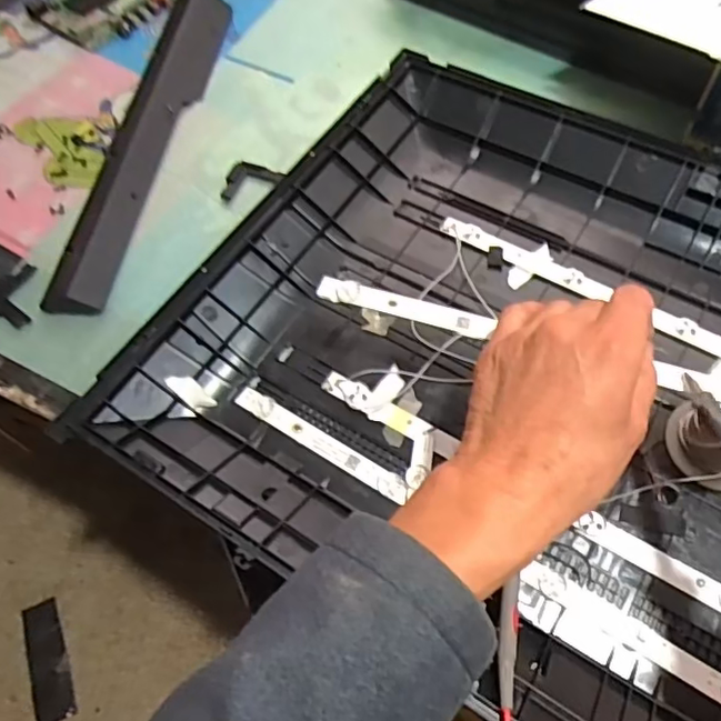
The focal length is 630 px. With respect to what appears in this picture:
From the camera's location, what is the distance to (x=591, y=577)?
0.370 meters

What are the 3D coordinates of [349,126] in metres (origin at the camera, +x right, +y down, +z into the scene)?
(-0.009, -0.193, 0.524)

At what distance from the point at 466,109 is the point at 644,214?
0.175 m

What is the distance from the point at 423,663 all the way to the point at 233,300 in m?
0.294

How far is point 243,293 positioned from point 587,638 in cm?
31.8

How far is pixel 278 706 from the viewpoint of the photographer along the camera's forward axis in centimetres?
24.4

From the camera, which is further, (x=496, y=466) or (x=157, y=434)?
(x=157, y=434)

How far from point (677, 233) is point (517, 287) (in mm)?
128

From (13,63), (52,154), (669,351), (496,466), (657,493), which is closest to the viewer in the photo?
(496,466)

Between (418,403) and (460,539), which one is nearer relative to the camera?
(460,539)

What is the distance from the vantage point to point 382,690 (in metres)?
0.244

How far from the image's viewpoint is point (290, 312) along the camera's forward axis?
47.6 cm

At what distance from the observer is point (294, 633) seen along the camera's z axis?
0.255 meters

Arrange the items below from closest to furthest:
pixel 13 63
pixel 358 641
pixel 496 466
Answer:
pixel 358 641 → pixel 496 466 → pixel 13 63

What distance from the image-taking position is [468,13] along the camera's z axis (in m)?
0.629

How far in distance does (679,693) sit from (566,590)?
7.6 cm

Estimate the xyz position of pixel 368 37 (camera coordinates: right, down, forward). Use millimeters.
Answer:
(8, -323, 633)

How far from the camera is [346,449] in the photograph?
42.3cm

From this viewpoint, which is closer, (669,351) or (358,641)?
(358,641)

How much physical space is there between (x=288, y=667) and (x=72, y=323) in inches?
13.17

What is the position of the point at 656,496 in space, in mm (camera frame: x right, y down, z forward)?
(184, 84, 387)

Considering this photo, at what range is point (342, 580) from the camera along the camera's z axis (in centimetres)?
26.6

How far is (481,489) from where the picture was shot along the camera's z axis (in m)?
0.277
